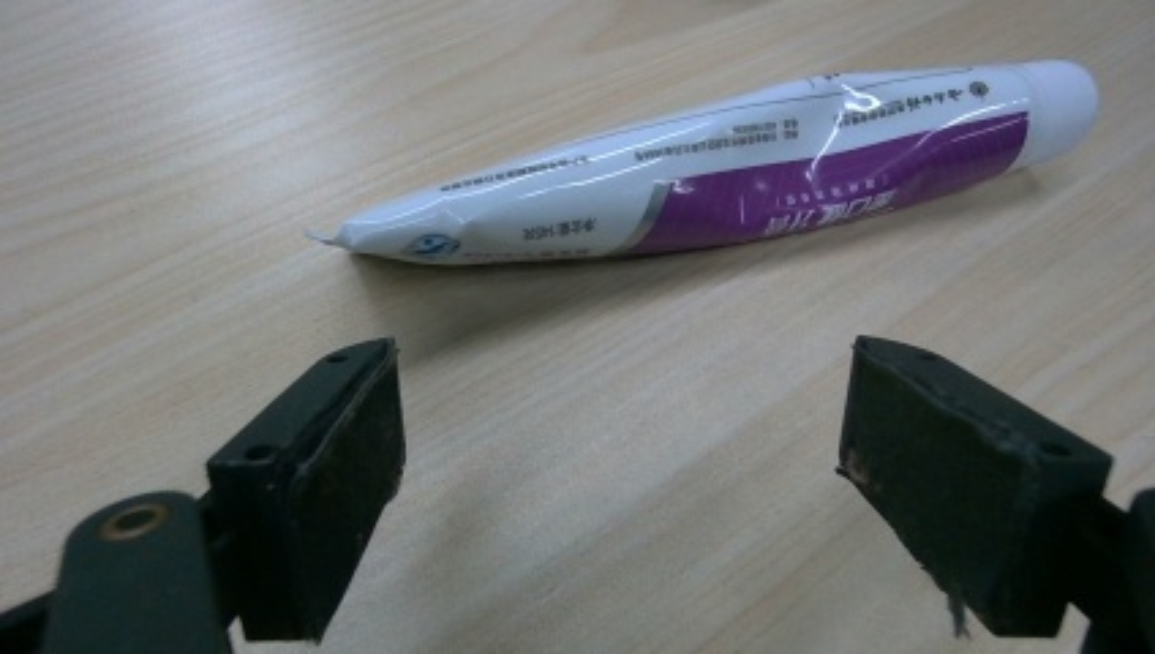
estimated width of the tube - 33 mm.
the tube depth from viewpoint - 146 mm.
